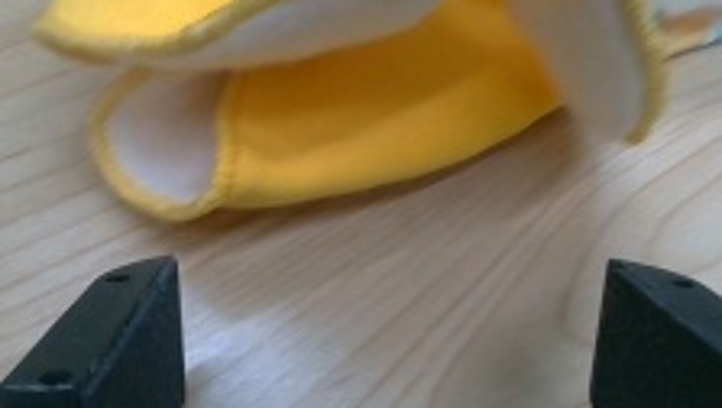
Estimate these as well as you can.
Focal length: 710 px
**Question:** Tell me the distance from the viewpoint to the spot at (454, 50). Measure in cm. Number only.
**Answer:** 12.8

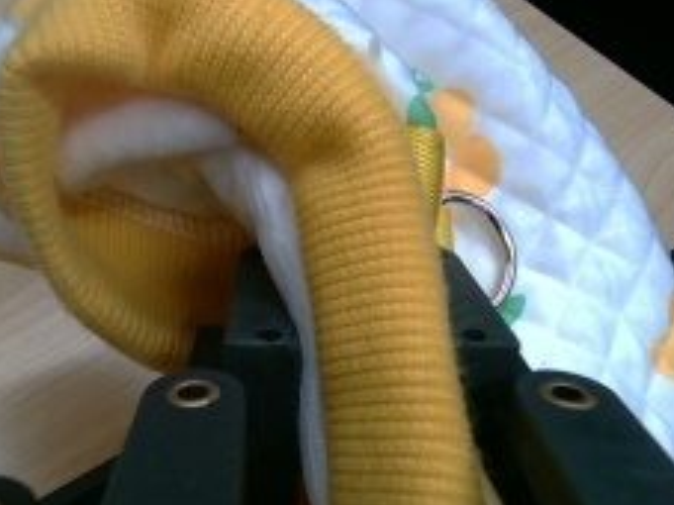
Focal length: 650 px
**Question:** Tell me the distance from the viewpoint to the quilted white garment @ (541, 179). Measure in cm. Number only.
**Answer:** 12.2

